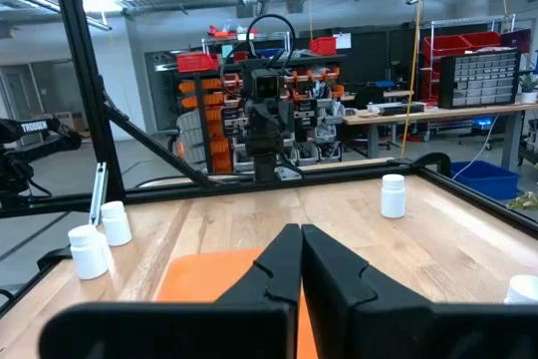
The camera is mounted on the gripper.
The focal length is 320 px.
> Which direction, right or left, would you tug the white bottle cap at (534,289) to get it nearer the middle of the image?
left
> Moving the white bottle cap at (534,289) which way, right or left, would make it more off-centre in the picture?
right
